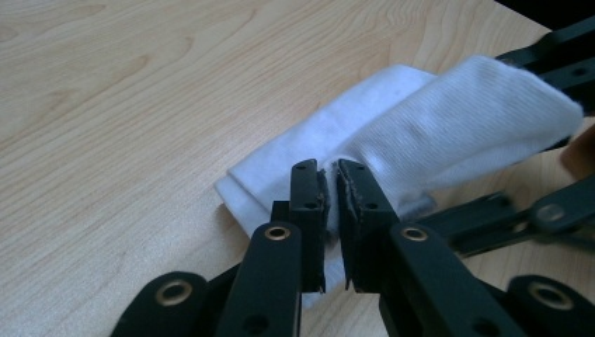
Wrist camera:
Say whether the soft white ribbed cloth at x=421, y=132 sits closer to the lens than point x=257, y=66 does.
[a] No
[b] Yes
b

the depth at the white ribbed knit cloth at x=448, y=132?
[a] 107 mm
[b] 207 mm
a

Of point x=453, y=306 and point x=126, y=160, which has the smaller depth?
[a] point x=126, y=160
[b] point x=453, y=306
b

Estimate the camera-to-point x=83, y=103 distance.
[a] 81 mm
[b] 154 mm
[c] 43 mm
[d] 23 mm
b

